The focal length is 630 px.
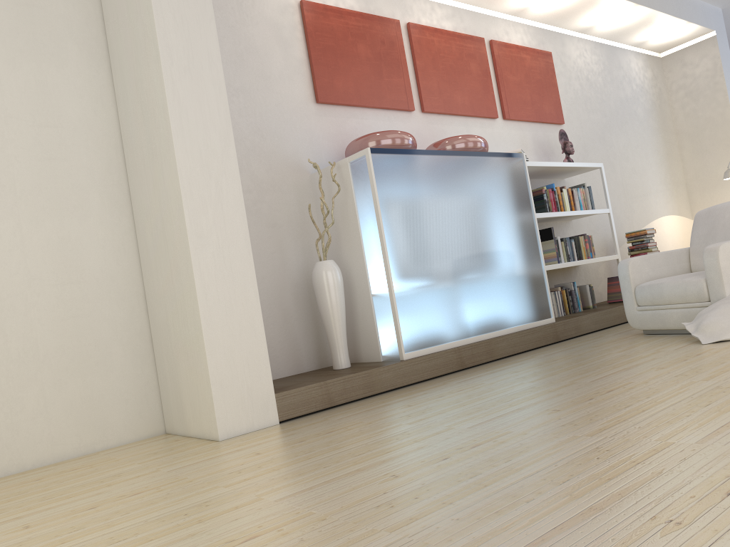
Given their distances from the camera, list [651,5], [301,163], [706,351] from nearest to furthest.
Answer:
[706,351] < [301,163] < [651,5]

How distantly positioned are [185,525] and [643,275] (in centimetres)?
390

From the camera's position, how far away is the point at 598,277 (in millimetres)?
6812

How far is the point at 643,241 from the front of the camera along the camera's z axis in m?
6.75

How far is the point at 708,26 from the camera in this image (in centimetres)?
786

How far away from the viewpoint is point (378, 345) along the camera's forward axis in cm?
422

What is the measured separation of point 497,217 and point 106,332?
287 cm

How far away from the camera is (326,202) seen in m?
4.50

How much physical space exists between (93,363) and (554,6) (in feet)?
18.3

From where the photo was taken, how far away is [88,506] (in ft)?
7.55

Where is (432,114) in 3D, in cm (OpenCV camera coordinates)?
(59, -140, 554)

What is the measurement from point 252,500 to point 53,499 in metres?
1.01

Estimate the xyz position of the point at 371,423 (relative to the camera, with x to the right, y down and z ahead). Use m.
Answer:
(0.03, 0.71, 2.98)

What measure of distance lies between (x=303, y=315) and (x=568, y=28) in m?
4.88

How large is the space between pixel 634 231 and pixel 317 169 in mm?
4104

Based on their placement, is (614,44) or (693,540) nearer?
(693,540)

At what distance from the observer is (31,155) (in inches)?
137

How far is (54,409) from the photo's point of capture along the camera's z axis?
3383 mm

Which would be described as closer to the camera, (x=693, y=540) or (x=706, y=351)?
(x=693, y=540)

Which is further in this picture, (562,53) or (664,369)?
(562,53)

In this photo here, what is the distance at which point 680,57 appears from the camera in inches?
328

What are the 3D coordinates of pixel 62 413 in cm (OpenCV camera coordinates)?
(-163, 75, 340)

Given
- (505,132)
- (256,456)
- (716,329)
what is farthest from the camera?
(505,132)
